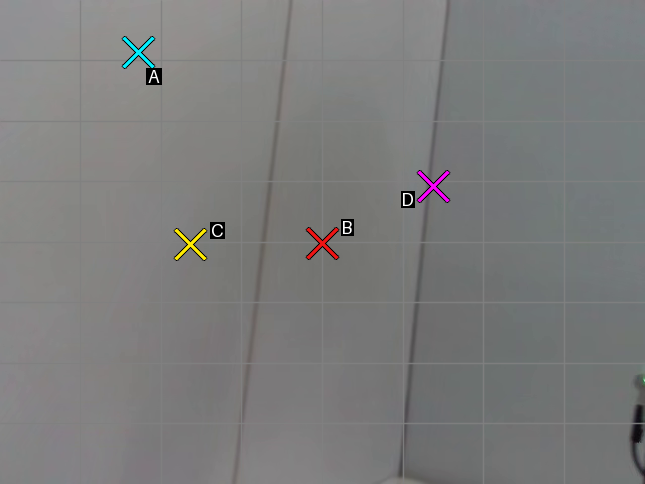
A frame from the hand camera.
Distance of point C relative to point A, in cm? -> It comes to 15.2 centimeters.
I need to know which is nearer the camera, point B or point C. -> Point C is closest.
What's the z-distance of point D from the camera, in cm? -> It's 89.9 centimeters away.
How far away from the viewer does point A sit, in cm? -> The depth is 44.6 centimeters.
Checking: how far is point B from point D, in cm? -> About 29.7 centimeters.
